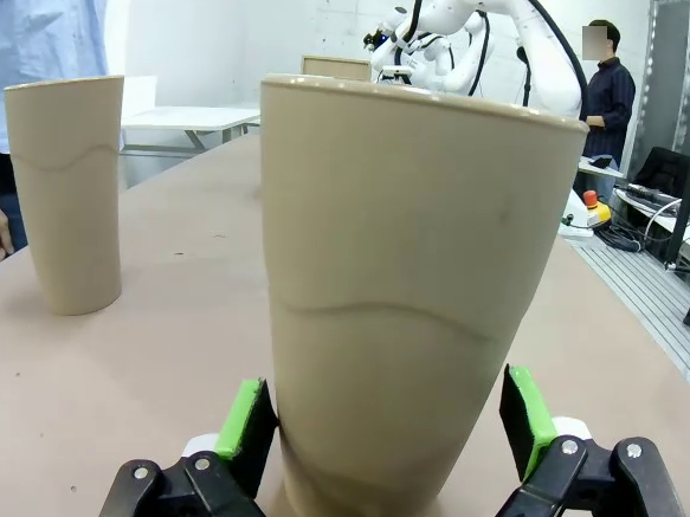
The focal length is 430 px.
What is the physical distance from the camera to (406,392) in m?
0.105

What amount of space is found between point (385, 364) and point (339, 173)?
47 mm

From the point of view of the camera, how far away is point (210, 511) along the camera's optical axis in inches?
2.88

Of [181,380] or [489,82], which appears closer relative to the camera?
[181,380]

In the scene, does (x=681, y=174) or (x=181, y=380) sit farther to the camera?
(x=681, y=174)

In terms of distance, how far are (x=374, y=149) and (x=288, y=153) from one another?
2.1 cm

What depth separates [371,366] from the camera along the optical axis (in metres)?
0.102

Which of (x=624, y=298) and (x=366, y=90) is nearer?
(x=366, y=90)

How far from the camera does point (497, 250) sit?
0.088 m

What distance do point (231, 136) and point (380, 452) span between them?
136.8 centimetres

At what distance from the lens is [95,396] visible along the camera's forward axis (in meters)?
0.198

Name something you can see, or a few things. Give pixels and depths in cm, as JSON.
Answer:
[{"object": "tan cup", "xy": [406, 284], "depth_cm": 9.1}]

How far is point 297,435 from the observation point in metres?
0.129

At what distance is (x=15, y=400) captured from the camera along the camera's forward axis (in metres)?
0.178

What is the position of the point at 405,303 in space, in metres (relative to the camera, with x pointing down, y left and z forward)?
(0.010, -0.013, 0.093)

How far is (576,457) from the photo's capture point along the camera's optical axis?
79 mm

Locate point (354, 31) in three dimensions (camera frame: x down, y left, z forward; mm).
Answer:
(-1884, -80, 3230)

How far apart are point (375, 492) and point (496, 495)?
80 millimetres
